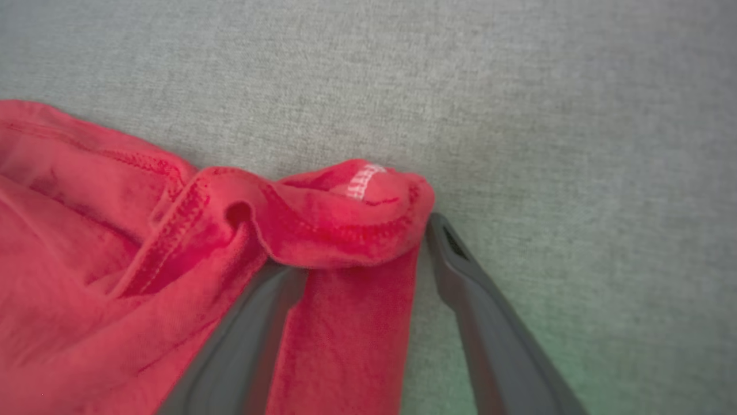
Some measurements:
Q1. How much further from the camera does point (90, 91) appear to be than point (444, 19)?
A1. 3.1 cm

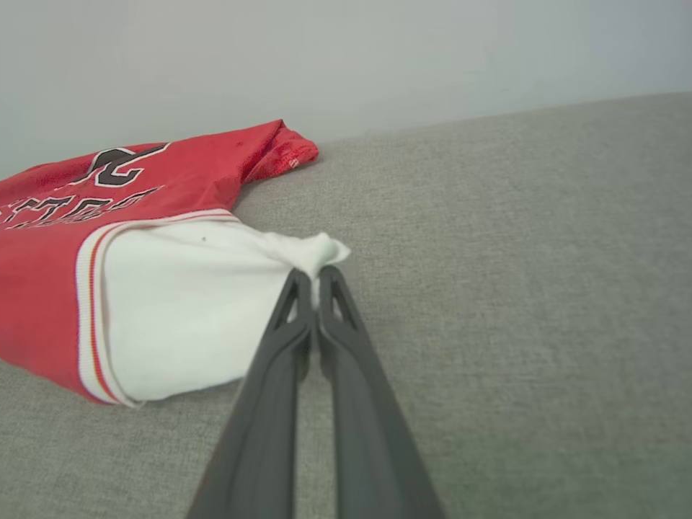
Q2. How much further from the camera does point (398, 218) appear to be than point (85, 361)?
A2. 7.8 cm

